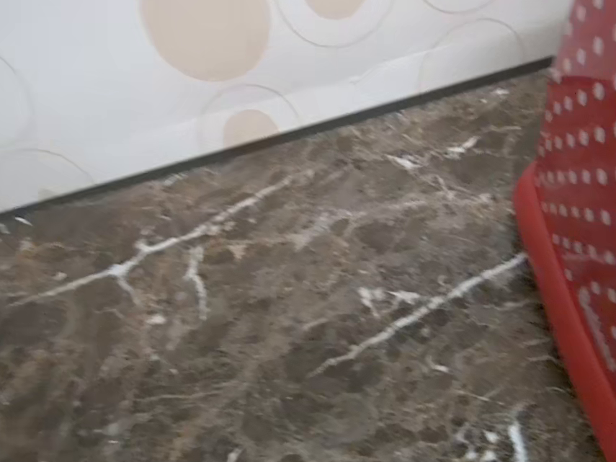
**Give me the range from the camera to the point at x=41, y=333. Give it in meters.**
0.396 meters

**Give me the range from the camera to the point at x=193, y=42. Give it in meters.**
0.446 meters

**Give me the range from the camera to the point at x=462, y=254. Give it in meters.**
0.342 meters

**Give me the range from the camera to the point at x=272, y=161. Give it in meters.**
0.454 meters

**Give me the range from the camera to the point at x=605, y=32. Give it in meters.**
0.203 meters

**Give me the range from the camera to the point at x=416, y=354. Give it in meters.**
0.305 meters

